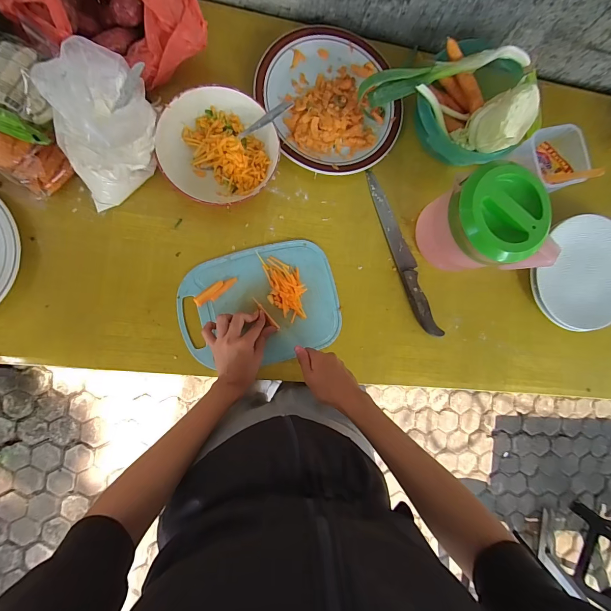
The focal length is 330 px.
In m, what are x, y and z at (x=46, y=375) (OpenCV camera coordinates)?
(-0.934, 0.251, 1.196)

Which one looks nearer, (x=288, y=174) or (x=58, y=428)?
(x=288, y=174)

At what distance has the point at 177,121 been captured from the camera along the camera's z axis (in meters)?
0.49

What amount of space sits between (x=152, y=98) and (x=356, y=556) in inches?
24.52

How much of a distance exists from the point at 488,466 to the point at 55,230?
5.955 feet

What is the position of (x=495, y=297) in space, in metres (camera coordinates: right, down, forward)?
(0.346, -0.015, 0.604)

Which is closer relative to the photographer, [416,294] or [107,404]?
[416,294]

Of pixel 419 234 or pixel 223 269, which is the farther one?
pixel 419 234

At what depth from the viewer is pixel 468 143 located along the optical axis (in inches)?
22.30

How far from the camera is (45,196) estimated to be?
47.8 centimetres

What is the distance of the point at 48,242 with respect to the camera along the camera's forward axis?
0.48 metres

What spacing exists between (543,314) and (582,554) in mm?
1799

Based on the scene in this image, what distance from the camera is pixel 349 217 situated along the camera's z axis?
566 millimetres

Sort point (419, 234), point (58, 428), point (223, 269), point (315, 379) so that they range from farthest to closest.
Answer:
point (58, 428), point (419, 234), point (223, 269), point (315, 379)

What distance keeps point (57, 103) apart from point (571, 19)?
2.491 ft

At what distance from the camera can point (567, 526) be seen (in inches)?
64.15

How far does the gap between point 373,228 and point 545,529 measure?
187.0 centimetres

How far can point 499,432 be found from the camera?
1541mm

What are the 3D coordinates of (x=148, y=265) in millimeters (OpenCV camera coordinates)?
(-238, -61, 503)

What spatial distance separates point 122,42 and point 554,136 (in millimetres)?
686

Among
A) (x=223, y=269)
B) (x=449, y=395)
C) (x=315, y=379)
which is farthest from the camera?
(x=449, y=395)

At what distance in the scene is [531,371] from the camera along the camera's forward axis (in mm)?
619

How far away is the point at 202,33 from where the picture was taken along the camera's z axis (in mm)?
485
